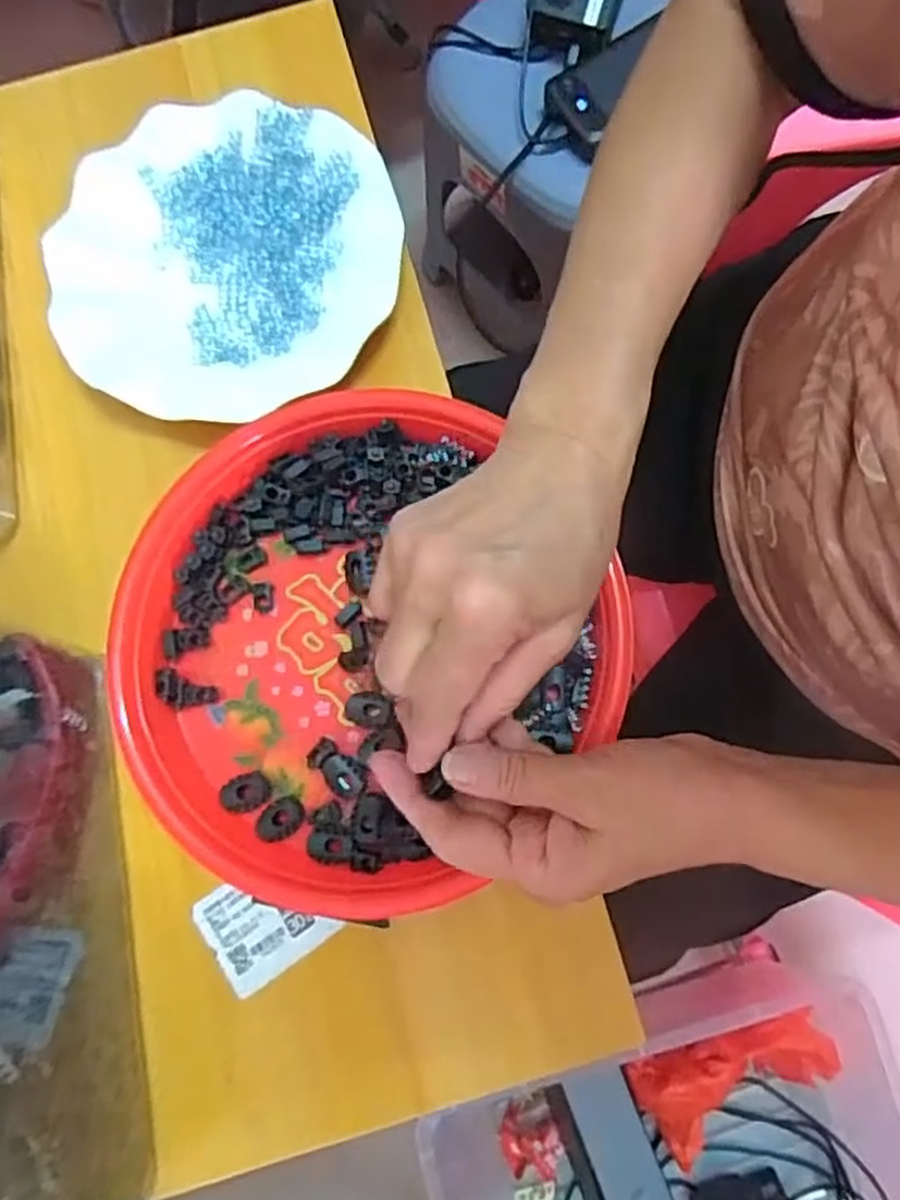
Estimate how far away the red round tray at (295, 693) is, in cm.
36.9
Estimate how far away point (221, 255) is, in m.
0.393
